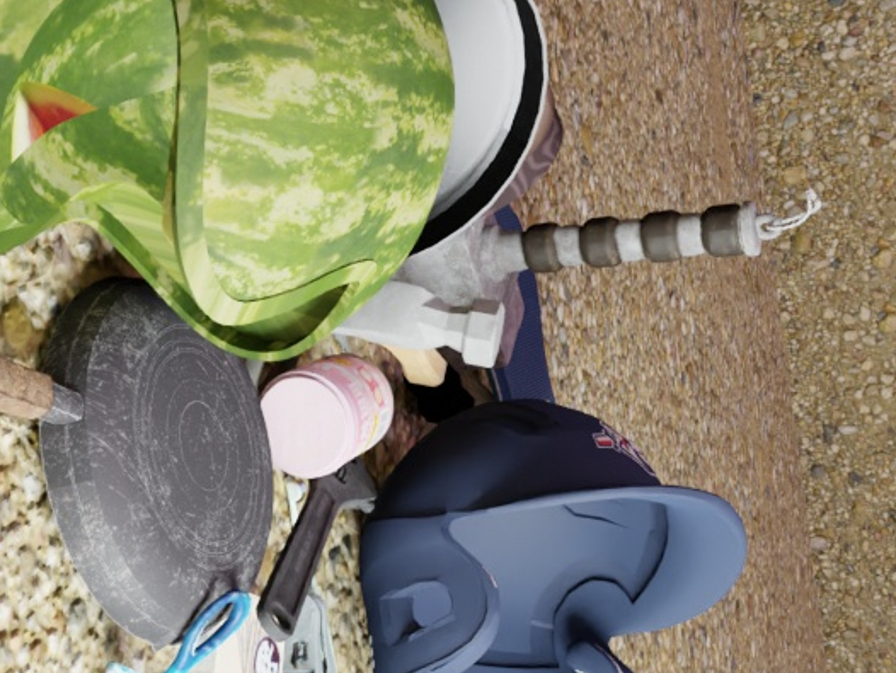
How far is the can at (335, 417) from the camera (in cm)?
98.4
